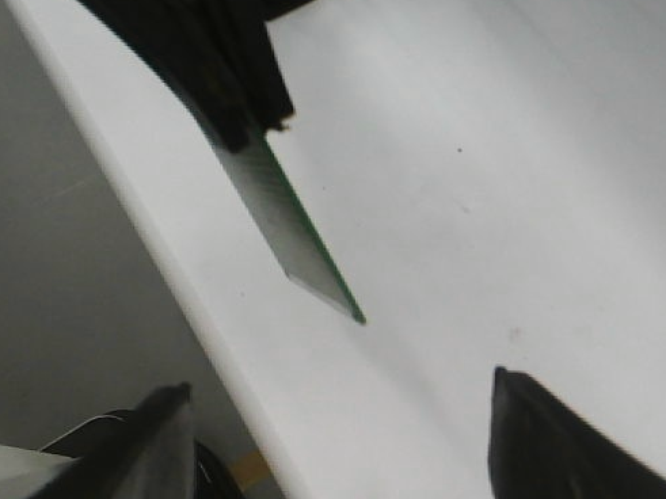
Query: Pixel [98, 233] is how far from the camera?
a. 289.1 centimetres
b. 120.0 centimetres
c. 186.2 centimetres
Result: b.
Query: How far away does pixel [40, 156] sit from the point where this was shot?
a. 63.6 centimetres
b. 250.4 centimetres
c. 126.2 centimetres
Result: c.
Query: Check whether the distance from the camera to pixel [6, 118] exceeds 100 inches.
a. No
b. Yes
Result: a.
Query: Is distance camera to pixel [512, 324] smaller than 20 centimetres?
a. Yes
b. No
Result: b.
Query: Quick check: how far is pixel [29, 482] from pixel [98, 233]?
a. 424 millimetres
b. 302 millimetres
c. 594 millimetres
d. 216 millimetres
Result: c.
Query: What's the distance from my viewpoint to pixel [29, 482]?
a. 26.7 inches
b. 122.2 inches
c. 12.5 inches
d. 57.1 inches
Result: a.
